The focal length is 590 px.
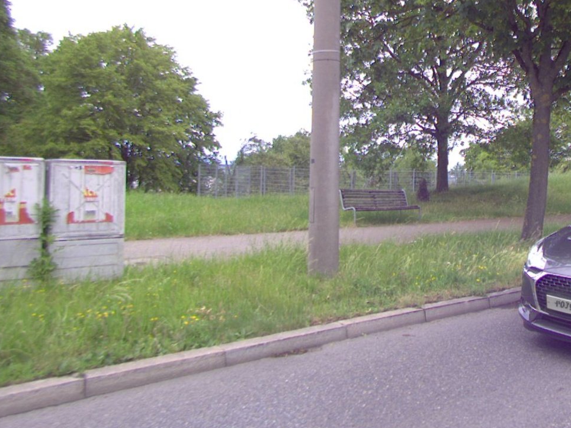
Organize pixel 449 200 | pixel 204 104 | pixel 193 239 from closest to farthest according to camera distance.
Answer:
pixel 193 239 < pixel 449 200 < pixel 204 104

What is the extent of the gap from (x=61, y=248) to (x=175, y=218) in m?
5.04

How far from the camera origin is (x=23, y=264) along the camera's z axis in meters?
6.77

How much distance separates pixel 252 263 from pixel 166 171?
122 ft

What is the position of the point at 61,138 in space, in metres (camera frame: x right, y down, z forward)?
(-14.83, -5.03, 42.58)

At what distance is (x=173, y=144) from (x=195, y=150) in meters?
6.30

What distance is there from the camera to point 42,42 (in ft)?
201

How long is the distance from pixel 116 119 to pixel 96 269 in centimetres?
3728

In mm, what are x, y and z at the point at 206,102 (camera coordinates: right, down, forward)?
(-6031, -8471, 47164)

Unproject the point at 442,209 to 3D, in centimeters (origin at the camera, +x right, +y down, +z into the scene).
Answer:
(457, -9, 1665)

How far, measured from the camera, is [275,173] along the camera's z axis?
54.1 m

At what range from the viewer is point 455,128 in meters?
20.1

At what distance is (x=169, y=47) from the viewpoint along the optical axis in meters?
51.7

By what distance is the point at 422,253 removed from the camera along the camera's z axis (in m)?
8.61

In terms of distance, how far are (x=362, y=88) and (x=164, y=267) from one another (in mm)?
13853

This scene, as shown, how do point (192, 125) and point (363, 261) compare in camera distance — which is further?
point (192, 125)

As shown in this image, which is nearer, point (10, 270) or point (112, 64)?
point (10, 270)

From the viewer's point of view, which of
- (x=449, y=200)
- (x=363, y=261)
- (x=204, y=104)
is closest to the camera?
(x=363, y=261)

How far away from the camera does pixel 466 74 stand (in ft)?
58.1

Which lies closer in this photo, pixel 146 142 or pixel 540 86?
pixel 540 86

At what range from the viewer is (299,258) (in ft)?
26.2

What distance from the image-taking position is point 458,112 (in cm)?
2076

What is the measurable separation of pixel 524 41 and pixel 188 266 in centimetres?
619
